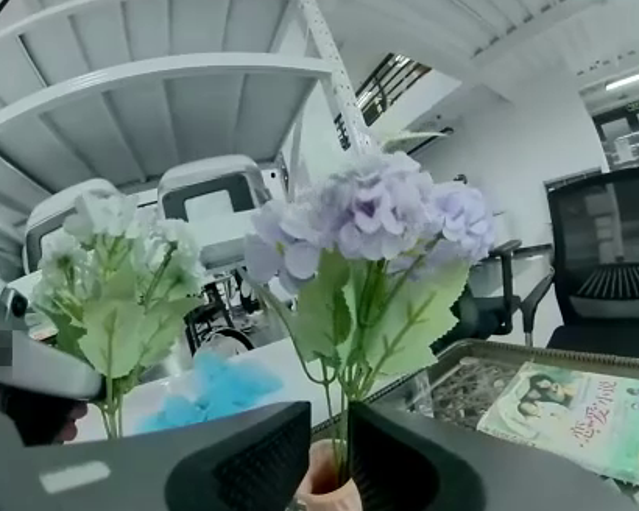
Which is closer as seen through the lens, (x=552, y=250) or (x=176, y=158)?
(x=176, y=158)

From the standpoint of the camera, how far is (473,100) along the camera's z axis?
2975 millimetres

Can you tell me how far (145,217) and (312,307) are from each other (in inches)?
6.27

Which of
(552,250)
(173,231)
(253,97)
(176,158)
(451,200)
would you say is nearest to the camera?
(451,200)

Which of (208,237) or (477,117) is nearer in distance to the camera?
(208,237)

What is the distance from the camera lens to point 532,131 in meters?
2.529

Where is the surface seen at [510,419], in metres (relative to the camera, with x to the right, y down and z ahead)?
(0.230, 0.191, 0.191)

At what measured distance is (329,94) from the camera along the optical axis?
0.641 meters

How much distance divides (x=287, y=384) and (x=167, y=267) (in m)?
0.491

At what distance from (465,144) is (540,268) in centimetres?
239.0

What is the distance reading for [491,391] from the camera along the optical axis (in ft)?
0.898

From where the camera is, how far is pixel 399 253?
0.315ft

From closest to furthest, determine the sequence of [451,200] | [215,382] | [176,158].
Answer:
1. [451,200]
2. [215,382]
3. [176,158]

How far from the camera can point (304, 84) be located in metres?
0.665

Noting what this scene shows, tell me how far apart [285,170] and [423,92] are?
3.114 m

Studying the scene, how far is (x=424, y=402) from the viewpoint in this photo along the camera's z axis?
0.315 meters

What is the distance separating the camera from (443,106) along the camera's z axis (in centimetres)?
293.0

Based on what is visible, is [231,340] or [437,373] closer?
[437,373]

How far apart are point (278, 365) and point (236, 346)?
40.8cm

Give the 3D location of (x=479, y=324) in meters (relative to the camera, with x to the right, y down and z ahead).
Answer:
(0.615, 0.252, 0.769)

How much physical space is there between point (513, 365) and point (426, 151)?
4.665 metres

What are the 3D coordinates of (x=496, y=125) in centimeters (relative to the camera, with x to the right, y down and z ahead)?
(267.1, -211.8, 296.4)

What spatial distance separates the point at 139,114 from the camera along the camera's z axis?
1.828 feet
